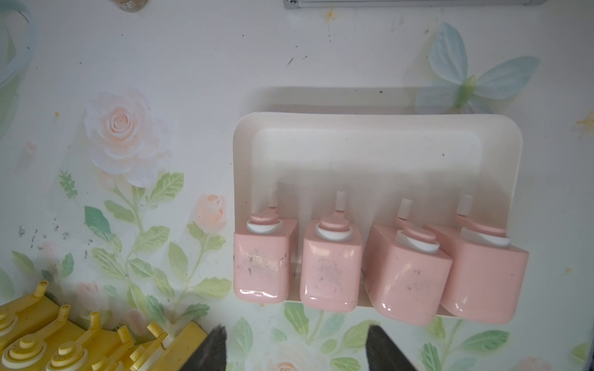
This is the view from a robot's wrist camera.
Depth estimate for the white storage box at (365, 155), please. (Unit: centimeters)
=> About 27 centimeters from the camera.
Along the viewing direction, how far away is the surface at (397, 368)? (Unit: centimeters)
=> 7 centimeters.
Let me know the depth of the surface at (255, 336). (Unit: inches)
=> Around 12 inches.
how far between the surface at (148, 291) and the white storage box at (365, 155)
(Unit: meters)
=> Approximately 0.34 meters.
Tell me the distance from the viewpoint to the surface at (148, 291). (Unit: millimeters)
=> It's about 317 millimeters away.
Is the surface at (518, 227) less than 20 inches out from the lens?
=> yes
